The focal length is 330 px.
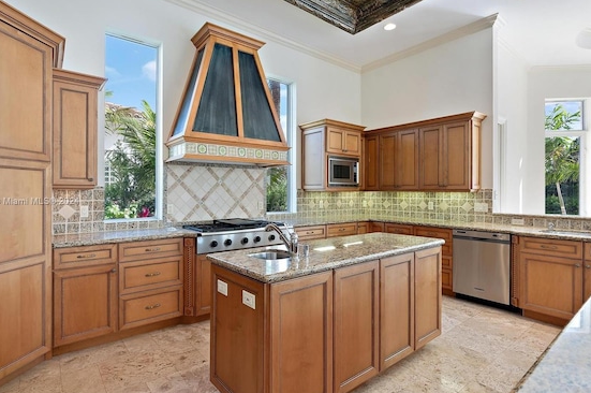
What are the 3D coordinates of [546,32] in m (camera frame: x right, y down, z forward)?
(3.50, -2.28, 4.76)

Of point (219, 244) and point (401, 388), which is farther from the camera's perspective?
point (219, 244)

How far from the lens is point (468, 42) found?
4.71 meters

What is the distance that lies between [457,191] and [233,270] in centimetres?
377

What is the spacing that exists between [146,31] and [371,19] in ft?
8.94

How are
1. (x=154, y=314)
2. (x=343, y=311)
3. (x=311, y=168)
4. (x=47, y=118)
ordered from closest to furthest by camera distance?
(x=343, y=311) → (x=47, y=118) → (x=154, y=314) → (x=311, y=168)

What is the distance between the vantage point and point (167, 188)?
3784 mm

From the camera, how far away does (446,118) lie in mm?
4580

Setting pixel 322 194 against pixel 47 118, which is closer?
pixel 47 118

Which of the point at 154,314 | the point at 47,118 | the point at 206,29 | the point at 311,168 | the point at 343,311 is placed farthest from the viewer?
the point at 311,168

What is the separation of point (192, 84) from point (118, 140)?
1.03 metres

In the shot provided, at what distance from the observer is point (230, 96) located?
12.3 feet

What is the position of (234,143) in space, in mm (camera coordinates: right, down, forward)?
(-685, -588, 3650)

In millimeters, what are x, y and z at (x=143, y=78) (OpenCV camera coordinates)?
(-1771, -1360, 3786)

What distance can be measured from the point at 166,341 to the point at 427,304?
7.50 feet

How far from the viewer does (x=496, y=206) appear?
4.57 meters

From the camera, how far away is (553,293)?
3.43m

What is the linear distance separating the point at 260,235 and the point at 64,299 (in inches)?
73.9

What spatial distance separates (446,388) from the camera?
2.25 metres

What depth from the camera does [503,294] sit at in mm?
3765

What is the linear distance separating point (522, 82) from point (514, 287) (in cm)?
391

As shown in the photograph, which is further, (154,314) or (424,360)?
(154,314)

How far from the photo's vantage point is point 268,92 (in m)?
4.08
